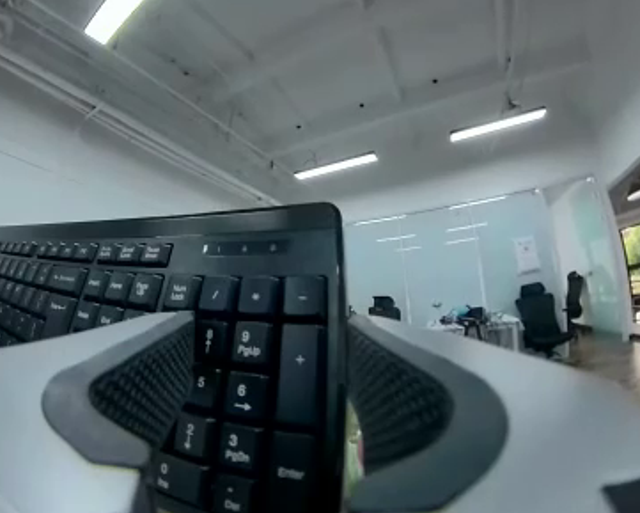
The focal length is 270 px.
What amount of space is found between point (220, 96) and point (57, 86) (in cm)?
193.7

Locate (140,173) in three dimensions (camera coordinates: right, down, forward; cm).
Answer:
(-219.5, -94.7, 270.7)

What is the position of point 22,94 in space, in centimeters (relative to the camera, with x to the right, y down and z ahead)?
(-288.4, -140.2, 128.5)

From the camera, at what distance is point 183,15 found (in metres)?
1.716

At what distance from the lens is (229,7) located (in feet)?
5.805

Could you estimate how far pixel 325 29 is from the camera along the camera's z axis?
2161 mm

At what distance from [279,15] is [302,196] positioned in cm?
336.8

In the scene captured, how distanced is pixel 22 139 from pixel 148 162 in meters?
1.541

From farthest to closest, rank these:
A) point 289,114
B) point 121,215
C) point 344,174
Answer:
point 344,174 → point 289,114 → point 121,215

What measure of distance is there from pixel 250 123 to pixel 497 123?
342.7 cm

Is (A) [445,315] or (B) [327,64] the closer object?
(B) [327,64]

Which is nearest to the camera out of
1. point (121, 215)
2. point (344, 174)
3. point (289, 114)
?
point (121, 215)

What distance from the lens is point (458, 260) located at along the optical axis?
12.662ft

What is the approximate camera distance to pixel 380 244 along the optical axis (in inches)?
172.04

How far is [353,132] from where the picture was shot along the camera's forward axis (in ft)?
13.022

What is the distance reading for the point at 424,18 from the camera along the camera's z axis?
6.967 ft

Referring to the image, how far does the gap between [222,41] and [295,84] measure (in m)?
1.122

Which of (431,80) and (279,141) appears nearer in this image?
(431,80)

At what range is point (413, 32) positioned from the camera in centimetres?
231.5

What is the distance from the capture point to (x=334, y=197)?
4.836 meters

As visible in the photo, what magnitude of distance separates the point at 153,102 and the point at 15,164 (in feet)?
6.042

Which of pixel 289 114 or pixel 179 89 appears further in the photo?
pixel 289 114

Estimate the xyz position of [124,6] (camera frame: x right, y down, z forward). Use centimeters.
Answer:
(-116.4, -149.5, 89.0)
